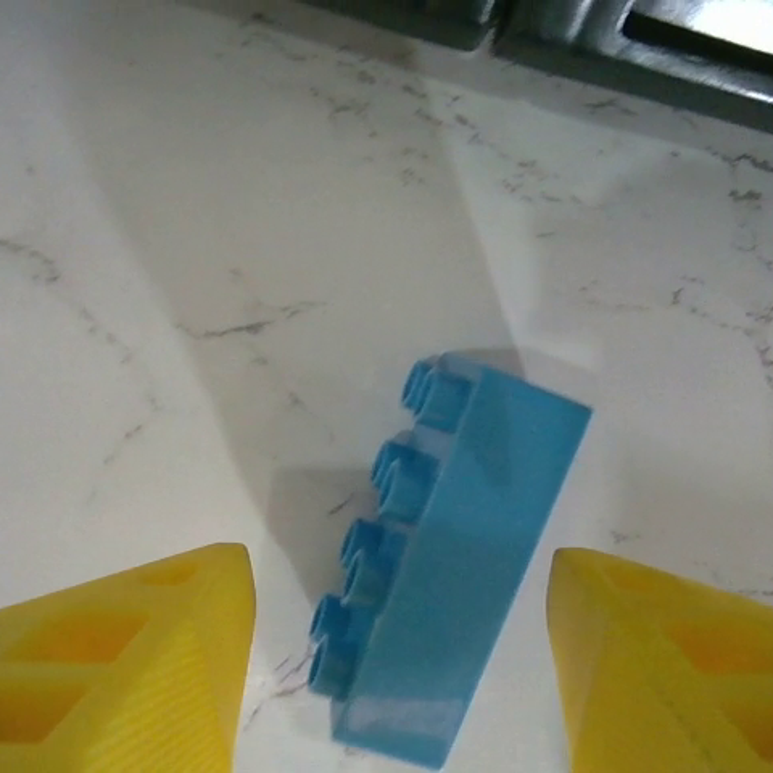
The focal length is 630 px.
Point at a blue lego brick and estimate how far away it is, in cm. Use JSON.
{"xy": [467, 483], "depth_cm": 10.0}
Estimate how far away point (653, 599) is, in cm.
7.4
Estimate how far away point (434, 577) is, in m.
0.101
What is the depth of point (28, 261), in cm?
11.4
